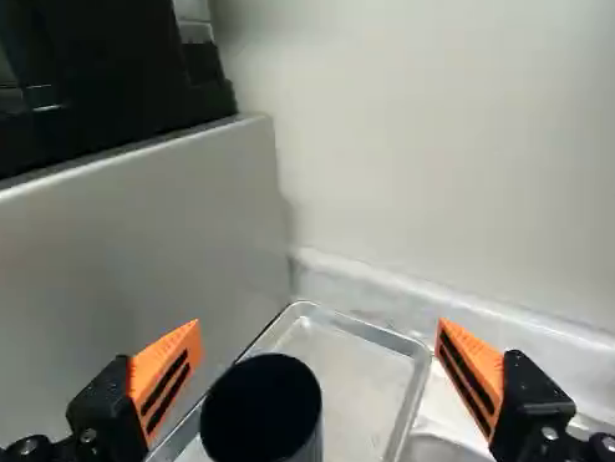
Input: I'm wondering how far the metal tray at pixel (x=374, y=379) is from the point at (x=171, y=298). (Unit: centimeters)
Output: 28.6 centimetres
Input: Which one is less deep in the scene, the point at (x=281, y=123) or the point at (x=8, y=99)?
Output: the point at (x=8, y=99)
Input: Give the depth of the point at (x=386, y=201) relative to the camera. (Unit: centimeters)
Output: 41.1 centimetres
Input: From where this photo was taken, how far away is the point at (x=385, y=372) in centimeters?
Output: 40.1 centimetres
Input: How far from the point at (x=386, y=201) is the point at (x=516, y=47) in centimeters?
Output: 20.0 centimetres
